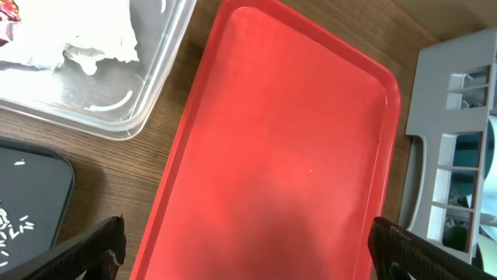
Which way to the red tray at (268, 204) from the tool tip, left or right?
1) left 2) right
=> 2
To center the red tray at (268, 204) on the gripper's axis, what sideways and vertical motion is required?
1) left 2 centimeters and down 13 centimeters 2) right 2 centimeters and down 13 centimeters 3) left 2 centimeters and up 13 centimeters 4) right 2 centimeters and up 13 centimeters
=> 2
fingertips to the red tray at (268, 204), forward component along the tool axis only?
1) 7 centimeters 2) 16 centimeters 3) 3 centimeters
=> 2
